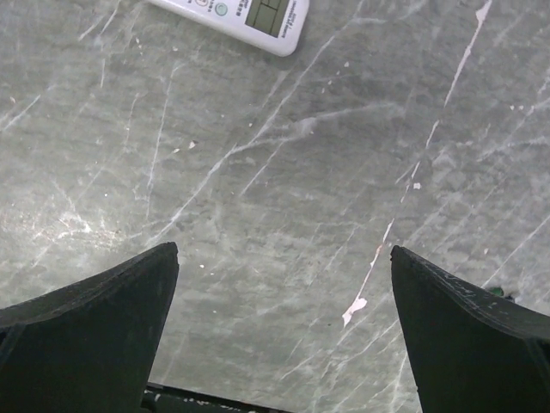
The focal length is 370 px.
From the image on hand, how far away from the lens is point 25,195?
11.31 inches

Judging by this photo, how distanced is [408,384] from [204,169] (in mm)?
309

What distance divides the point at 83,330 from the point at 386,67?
304 mm

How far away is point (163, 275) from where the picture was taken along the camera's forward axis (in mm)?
136

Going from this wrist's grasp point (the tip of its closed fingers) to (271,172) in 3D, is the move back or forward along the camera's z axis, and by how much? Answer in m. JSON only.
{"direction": "forward", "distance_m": 0.166}

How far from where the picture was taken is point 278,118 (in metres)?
0.307

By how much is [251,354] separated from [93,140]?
0.227 m

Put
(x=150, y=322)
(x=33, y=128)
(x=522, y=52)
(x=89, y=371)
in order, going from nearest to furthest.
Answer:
(x=89, y=371), (x=150, y=322), (x=33, y=128), (x=522, y=52)

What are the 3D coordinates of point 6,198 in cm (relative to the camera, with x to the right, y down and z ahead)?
(-19.9, -0.6, 28.6)

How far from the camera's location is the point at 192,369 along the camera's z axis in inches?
13.37

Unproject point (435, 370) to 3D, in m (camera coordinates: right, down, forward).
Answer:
(0.044, 0.045, 0.099)

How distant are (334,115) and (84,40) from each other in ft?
0.643

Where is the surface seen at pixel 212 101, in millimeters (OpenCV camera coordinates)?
(-48, -82, 296)

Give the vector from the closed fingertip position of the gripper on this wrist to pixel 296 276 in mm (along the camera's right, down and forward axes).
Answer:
(17, 45, 189)

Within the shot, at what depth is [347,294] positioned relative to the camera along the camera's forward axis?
1.151 ft

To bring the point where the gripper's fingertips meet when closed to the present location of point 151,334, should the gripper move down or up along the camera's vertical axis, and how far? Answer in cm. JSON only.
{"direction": "down", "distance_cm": 2.4}

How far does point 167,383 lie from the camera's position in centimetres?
33.8

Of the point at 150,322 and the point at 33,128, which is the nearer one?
the point at 150,322

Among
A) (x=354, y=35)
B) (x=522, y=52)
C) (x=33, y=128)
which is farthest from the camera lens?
(x=522, y=52)

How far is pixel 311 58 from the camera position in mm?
301

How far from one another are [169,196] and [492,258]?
1.068 feet

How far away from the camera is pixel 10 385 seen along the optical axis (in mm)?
67

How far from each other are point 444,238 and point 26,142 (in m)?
0.366

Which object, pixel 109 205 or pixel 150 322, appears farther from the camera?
pixel 109 205

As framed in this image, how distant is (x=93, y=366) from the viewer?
92 millimetres

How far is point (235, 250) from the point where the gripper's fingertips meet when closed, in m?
0.179

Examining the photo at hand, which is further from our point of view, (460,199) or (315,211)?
(460,199)
